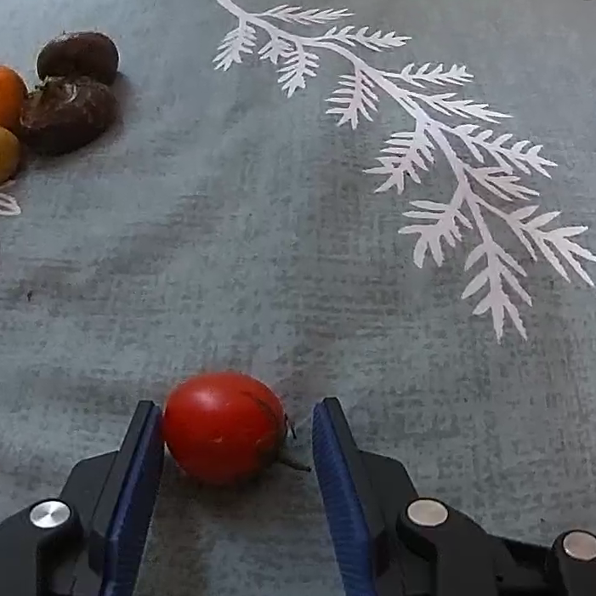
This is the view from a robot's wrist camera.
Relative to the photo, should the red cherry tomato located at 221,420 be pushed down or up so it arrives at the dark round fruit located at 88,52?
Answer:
up
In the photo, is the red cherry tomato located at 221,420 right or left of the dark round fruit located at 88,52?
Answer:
right
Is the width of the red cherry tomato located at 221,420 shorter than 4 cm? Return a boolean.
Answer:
true
